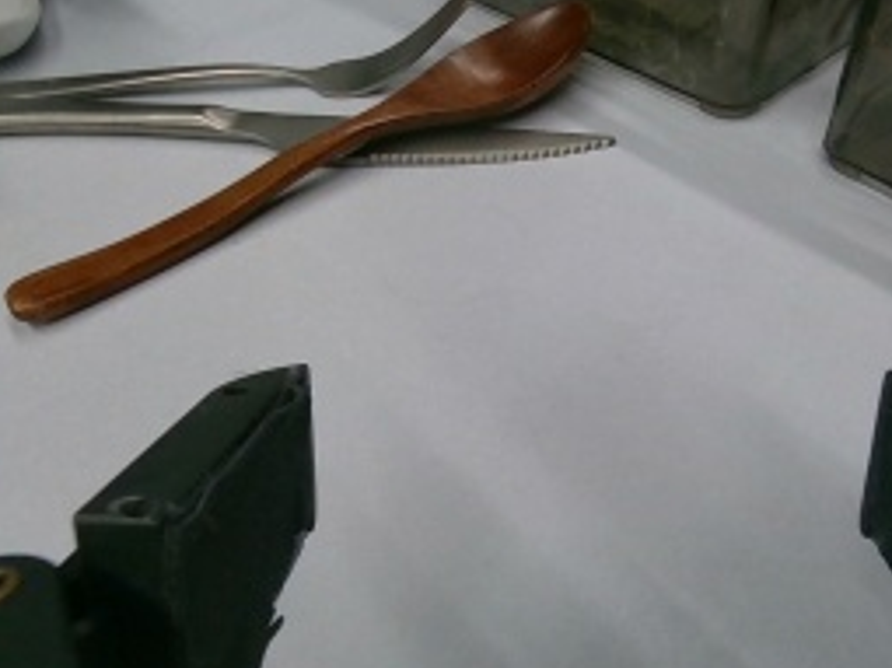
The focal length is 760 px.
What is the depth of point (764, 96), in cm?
22.4
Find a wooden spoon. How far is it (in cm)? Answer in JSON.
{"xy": [501, 71], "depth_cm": 22.5}
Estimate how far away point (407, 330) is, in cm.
17.8
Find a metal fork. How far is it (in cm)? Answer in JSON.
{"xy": [351, 78], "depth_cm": 25.2}
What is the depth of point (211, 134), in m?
0.236
